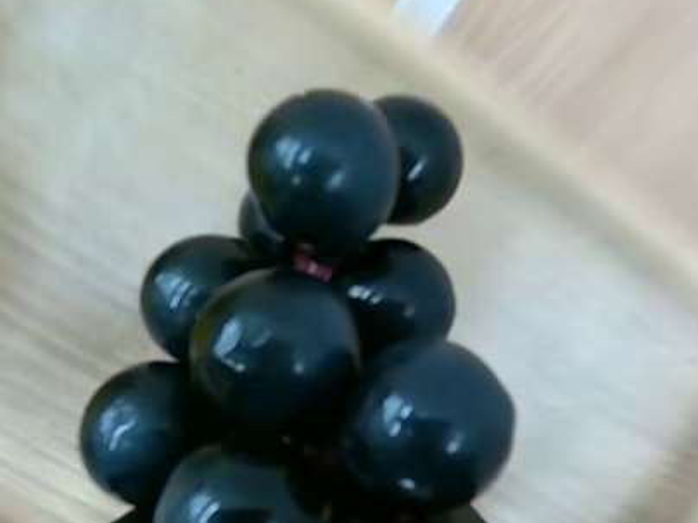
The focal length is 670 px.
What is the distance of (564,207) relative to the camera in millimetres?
159

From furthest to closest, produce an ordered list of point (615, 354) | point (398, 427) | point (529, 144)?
point (615, 354), point (529, 144), point (398, 427)

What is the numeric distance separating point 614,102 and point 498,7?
0.037 m

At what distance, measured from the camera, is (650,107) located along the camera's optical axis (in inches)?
6.61

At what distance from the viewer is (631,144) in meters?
0.168

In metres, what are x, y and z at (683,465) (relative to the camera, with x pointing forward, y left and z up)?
(0.167, -0.088, -0.054)

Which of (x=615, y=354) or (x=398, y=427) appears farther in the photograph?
(x=615, y=354)

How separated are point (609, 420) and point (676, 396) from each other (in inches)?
0.74

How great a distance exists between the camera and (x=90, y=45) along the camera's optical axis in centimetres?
15.4

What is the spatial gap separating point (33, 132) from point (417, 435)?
0.391 feet

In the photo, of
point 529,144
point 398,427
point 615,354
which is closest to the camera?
point 398,427

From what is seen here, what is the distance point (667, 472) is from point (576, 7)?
121 mm

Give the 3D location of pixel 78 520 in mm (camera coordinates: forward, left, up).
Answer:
(163, 66, -64)

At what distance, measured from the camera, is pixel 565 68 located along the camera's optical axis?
166 millimetres

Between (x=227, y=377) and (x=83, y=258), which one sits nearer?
(x=227, y=377)

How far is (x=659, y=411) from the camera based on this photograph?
16.6cm

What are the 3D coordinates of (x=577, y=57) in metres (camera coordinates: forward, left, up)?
(0.166, -0.057, 0.050)

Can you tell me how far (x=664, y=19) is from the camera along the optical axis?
0.167 metres

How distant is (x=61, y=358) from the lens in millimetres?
160

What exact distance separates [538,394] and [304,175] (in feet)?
0.342

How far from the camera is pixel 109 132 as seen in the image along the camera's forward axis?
0.156m
